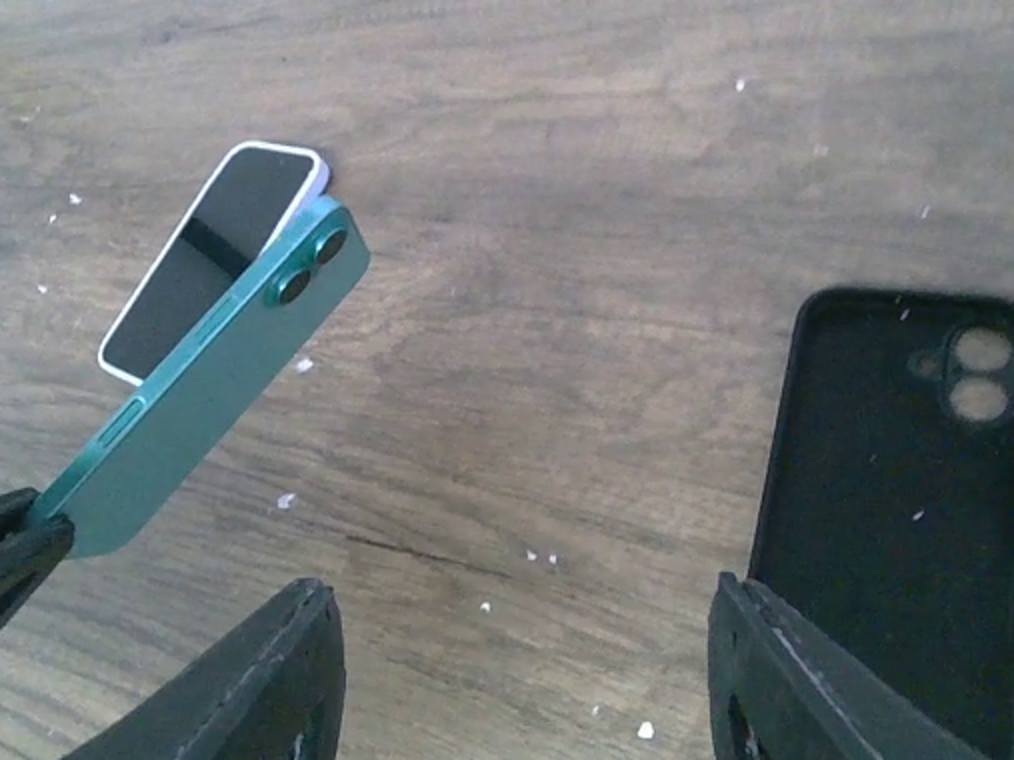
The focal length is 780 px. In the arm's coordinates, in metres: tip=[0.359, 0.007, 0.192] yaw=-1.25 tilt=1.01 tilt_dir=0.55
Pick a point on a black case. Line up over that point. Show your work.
Black case: at (893, 521)
Going straight down, the gripper lands at: (717, 732)
Offset right in the image ≈ 0.063 m
Offset up in the image ≈ 0.059 m
Image right, in the arm's axes = (cos(yaw), sin(yaw)) = (cos(-1.25), sin(-1.25)) = (0.315, -0.949)
Image up, in the arm's axes = (-sin(yaw), cos(yaw)) = (0.949, 0.315)
Move = offset right * image right + offset up * image up = 0.063 * (0.315, -0.949) + 0.059 * (0.949, 0.315) = (0.076, -0.041) m
Goal = tip + move = (0.359, 0.007) + (0.076, -0.041) = (0.435, -0.034) m
Distance to move = sqrt(0.076^2 + (-0.041)^2) = 0.086 m
Lined up to begin with (within 0.02 m)? 0.086 >= 0.02, so no
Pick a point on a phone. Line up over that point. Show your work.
Phone: at (259, 187)
Going straight down, the gripper lands at: (717, 732)
Offset right in the image ≈ -0.212 m
Offset up in the image ≈ 0.272 m
Image right, in the arm's axes = (cos(yaw), sin(yaw)) = (cos(-1.25), sin(-1.25)) = (0.315, -0.949)
Image up, in the arm's axes = (-sin(yaw), cos(yaw)) = (0.949, 0.315)
Move = offset right * image right + offset up * image up = -0.212 * (0.315, -0.949) + 0.272 * (0.949, 0.315) = (0.191, 0.287) m
Goal = tip + move = (0.359, 0.007) + (0.191, 0.287) = (0.550, 0.294) m
Distance to move = sqrt(0.191^2 + 0.287^2) = 0.345 m
Lined up to begin with (within 0.02 m)? 0.345 >= 0.02, so no
